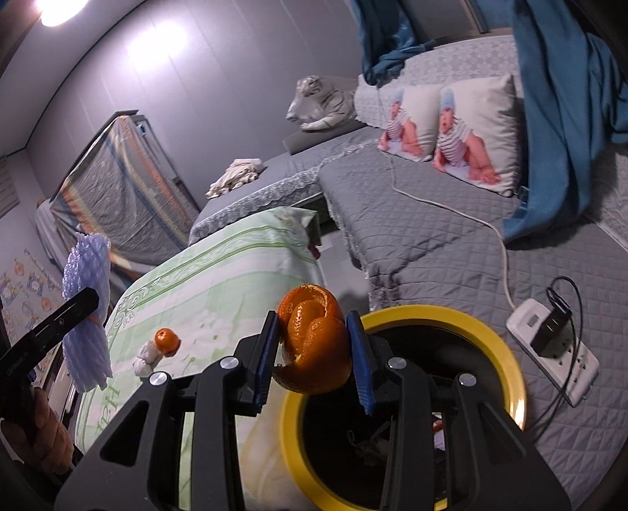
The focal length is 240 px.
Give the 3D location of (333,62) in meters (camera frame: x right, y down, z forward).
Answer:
(0.187, -1.821, 1.742)

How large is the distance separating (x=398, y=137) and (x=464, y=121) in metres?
0.411

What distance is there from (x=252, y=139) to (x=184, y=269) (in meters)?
1.838

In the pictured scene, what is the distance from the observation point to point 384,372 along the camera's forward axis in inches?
3.01

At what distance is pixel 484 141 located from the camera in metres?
0.536

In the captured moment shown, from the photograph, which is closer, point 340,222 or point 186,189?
point 340,222

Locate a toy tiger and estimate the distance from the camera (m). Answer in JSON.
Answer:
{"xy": [320, 104], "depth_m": 1.802}

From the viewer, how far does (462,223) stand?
524 millimetres

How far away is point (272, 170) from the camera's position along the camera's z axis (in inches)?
69.11

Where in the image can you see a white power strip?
[557,346]

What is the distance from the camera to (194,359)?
33.4 centimetres

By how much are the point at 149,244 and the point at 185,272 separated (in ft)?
5.720

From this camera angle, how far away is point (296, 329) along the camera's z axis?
0.113 metres

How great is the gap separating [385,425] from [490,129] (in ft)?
2.626

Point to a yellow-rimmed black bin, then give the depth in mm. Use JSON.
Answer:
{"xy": [487, 346], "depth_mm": 208}

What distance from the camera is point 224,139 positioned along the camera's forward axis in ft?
6.614

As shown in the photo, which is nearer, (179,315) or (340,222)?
(179,315)

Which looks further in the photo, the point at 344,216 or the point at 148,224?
the point at 148,224

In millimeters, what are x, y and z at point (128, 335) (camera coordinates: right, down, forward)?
(-519, 224, 499)

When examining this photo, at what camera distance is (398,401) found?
62 millimetres

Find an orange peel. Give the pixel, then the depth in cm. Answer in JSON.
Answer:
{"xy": [314, 342], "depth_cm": 10.3}
